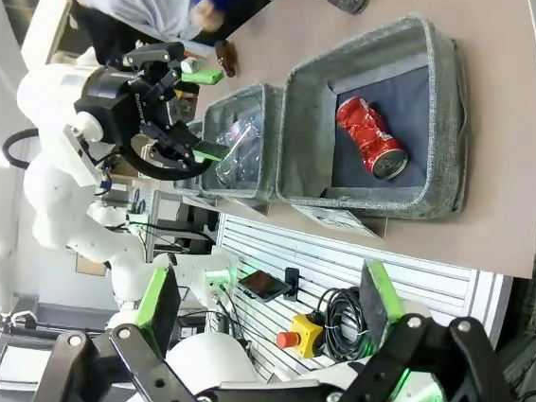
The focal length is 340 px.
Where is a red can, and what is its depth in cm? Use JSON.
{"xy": [384, 157], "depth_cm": 41.0}
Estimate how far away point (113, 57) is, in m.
1.203
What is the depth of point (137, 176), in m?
2.726
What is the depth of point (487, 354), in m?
0.076
